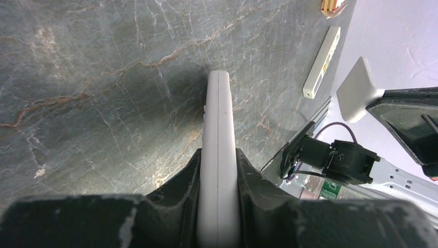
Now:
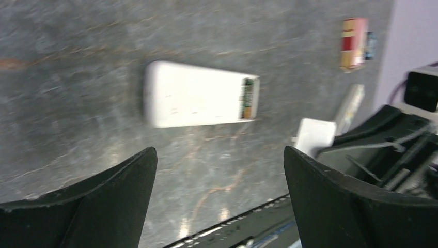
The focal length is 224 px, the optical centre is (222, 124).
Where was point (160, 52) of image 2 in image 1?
[41, 108]
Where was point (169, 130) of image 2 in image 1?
hidden
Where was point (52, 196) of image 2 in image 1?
on the gripper
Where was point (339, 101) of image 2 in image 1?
[316, 52]
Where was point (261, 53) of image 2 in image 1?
[226, 33]
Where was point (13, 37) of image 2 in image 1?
out of view
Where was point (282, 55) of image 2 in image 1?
[255, 22]
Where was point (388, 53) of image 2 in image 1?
out of view
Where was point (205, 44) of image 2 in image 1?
[131, 54]
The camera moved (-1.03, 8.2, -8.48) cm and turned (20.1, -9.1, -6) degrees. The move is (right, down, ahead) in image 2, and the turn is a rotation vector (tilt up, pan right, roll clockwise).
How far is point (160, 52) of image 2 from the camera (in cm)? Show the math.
Match in image 1: (41, 108)
Lens distortion: small
Corrected for the turn = (41, 108) rotated by (-20.1, 9.1, 6) degrees = (89, 170)
Shift in y = 170 - 52 = 118 px
Pixels from centre = 170 - 124 = 46 px
Depth = (focal length * move down - pixels from centre * move ahead) / shift = (224 * 8.2 - 46 * (-8.48)) / 118 = (1836.8 - (-390.08)) / 118 = 2226.88 / 118 = 18.9 cm
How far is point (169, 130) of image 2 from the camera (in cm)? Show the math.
Match in image 1: hidden, so can't triangulate
Estimated depth ~ 20.8 cm
